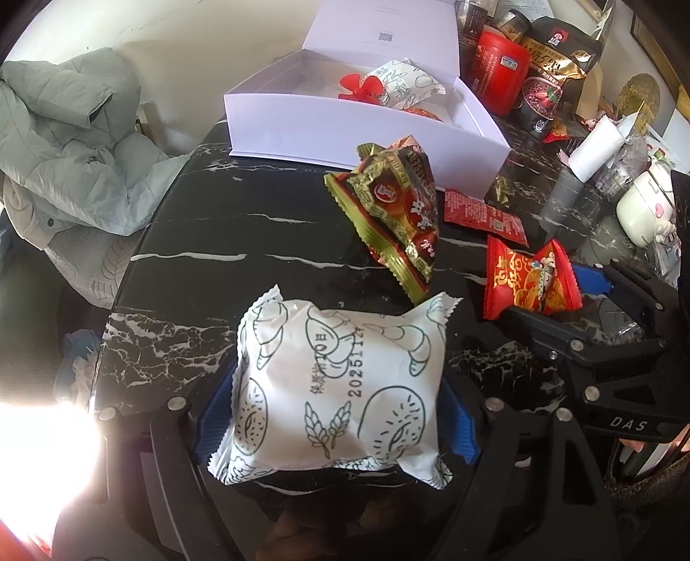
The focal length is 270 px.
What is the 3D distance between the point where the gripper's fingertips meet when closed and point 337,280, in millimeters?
37

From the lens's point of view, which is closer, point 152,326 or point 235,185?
point 152,326

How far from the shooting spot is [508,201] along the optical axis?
0.208 metres

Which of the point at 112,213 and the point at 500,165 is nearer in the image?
the point at 500,165

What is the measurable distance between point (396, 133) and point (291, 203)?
0.090m

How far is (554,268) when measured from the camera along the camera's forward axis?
0.439ft

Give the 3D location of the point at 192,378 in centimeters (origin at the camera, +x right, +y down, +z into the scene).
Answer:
(-7.3, 5.1, 11.3)

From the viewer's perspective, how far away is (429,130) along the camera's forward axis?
0.157 metres

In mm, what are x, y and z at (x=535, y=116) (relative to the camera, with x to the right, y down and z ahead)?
(363, -292, 313)

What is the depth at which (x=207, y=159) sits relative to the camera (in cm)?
20.3

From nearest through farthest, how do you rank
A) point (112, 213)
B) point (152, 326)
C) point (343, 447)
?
point (343, 447)
point (152, 326)
point (112, 213)

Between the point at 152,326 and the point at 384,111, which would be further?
the point at 384,111

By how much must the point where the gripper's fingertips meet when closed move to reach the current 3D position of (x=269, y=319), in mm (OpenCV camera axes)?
(-23, -20, -40)

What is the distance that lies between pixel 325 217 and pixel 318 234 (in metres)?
0.016

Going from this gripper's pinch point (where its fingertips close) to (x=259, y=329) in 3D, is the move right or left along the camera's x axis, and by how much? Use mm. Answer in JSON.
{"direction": "left", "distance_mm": 27}

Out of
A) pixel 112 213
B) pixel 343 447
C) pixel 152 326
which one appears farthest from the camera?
pixel 112 213

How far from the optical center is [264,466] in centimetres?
6.8

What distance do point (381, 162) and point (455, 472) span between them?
155mm

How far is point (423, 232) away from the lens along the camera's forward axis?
0.129 m

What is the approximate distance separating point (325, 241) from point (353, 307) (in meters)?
0.047

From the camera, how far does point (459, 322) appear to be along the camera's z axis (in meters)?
0.141

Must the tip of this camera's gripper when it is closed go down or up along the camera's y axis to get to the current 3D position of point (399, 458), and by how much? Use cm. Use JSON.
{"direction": "down", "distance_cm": 2.2}

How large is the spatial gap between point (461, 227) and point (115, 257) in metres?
0.637

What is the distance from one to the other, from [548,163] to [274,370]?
1.495ft

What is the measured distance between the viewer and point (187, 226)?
0.162 meters

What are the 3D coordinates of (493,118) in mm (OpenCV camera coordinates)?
(272, -273, 338)

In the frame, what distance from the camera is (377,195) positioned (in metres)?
0.111
